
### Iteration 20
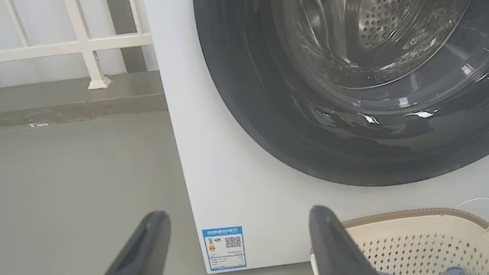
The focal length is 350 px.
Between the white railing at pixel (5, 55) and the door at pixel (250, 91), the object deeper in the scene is the white railing.

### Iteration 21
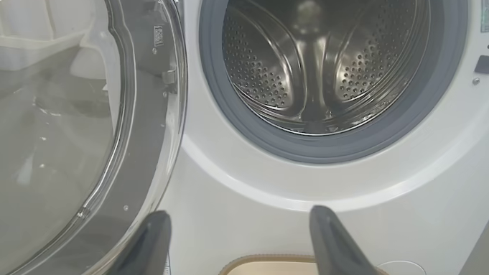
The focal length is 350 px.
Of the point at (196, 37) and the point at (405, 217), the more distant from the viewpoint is the point at (405, 217).
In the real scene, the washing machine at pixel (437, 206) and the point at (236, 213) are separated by 12 inches, point to point.
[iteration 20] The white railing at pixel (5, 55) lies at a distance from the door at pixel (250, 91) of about 42 inches.
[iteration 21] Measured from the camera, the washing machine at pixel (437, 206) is 20 inches away.
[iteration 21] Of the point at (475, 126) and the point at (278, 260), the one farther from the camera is the point at (278, 260).
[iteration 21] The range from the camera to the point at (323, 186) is 21 inches.
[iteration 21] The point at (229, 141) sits 20 inches from the camera.
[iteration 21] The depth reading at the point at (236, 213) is 21 inches.
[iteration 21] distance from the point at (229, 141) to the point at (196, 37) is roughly 6 inches
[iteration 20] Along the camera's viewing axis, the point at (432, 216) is 22 inches out.
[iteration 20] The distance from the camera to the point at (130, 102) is 45 inches.
